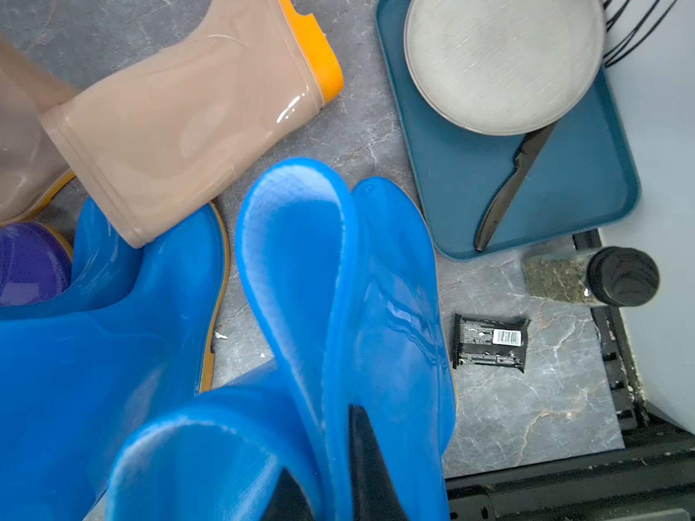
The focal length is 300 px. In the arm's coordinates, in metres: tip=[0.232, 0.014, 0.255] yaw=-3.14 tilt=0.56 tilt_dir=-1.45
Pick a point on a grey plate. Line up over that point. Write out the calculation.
Grey plate: at (503, 53)
Going straight down, the gripper lands at: (334, 422)
Error right in the image ≈ 0.170 m
Error up in the image ≈ 0.279 m
Image right, in the arm's axes = (cos(yaw), sin(yaw)) = (cos(-3.14), sin(-3.14)) = (-1.000, -0.002)
Image up, in the arm's axes = (-sin(yaw), cos(yaw)) = (0.002, -1.000)
Move = error right × image right + error up × image up = 0.170 × (-1.000, -0.002) + 0.279 × (0.002, -1.000) = (-0.169, -0.279) m
New position = tip + move = (0.232, 0.014) + (-0.169, -0.279) = (0.063, -0.265) m
Length of the move = √((-0.169)² + (-0.279)²) = 0.326 m
Already lined up (within 0.02 m)? 0.326 ≥ 0.02, so no
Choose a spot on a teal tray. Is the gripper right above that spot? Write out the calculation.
Teal tray: at (586, 203)
Going straight down, the gripper lands at: (334, 422)
Error right in the image ≈ 0.256 m
Error up in the image ≈ 0.123 m
Image right, in the arm's axes = (cos(yaw), sin(yaw)) = (cos(-3.14), sin(-3.14)) = (-1.000, -0.002)
Image up, in the arm's axes = (-sin(yaw), cos(yaw)) = (0.002, -1.000)
Move = error right × image right + error up × image up = 0.256 × (-1.000, -0.002) + 0.123 × (0.002, -1.000) = (-0.256, -0.124) m
New position = tip + move = (0.232, 0.014) + (-0.256, -0.124) = (-0.024, -0.110) m
Length of the move = √((-0.256)² + (-0.124)²) = 0.284 m
Lined up (within 0.02 m)? 0.284 ≥ 0.02, so no
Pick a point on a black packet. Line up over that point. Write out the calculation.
Black packet: at (491, 342)
Going straight down, the gripper lands at: (334, 422)
Error right in the image ≈ 0.149 m
Error up in the image ≈ -0.016 m, ignoring height (the point only appears above the landing spot because of the viewpoint)
Image right, in the arm's axes = (cos(yaw), sin(yaw)) = (cos(-3.14), sin(-3.14)) = (-1.000, -0.002)
Image up, in the arm's axes = (-sin(yaw), cos(yaw)) = (0.002, -1.000)
Move = error right × image right + error up × image up = 0.149 × (-1.000, -0.002) + (-0.016) × (0.002, -1.000) = (-0.149, 0.016) m
New position = tip + move = (0.232, 0.014) + (-0.149, 0.016) = (0.083, 0.030) m
Length of the move = √((-0.149)² + 0.016²) = 0.150 m
Already lined up (within 0.02 m)? 0.150 ≥ 0.02, so no
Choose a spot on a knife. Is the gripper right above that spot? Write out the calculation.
Knife: at (512, 184)
Going straight down, the gripper lands at: (334, 422)
Error right in the image ≈ 0.178 m
Error up in the image ≈ 0.144 m
Image right, in the arm's axes = (cos(yaw), sin(yaw)) = (cos(-3.14), sin(-3.14)) = (-1.000, -0.002)
Image up, in the arm's axes = (-sin(yaw), cos(yaw)) = (0.002, -1.000)
Move = error right × image right + error up × image up = 0.178 × (-1.000, -0.002) + 0.144 × (0.002, -1.000) = (-0.178, -0.144) m
New position = tip + move = (0.232, 0.014) + (-0.178, -0.144) = (0.054, -0.130) m
Length of the move = √((-0.178)² + (-0.144)²) = 0.229 m
Lined up (within 0.02 m)? 0.229 ≥ 0.02, so no
